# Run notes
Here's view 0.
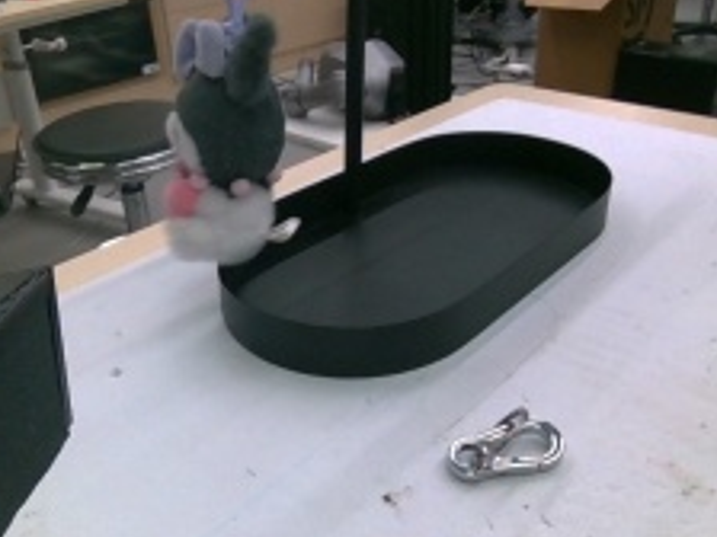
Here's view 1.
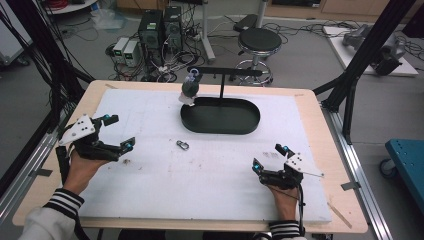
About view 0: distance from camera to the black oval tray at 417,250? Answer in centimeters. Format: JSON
{"estimate_cm": 44.2}
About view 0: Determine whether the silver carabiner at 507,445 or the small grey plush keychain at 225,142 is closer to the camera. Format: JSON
{"estimate": "silver carabiner"}
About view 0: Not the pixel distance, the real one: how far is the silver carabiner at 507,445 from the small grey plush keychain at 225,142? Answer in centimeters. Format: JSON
{"estimate_cm": 19.2}
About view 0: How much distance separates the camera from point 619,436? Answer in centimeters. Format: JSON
{"estimate_cm": 29.8}
